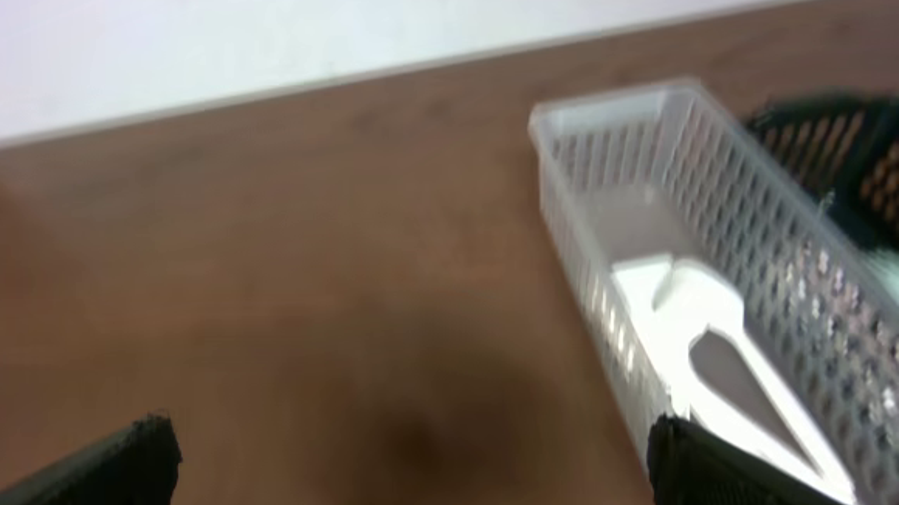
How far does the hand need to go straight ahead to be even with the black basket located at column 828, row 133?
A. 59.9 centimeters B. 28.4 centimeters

B.

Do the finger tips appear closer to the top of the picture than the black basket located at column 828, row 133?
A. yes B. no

B.

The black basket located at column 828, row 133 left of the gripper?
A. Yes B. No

B.

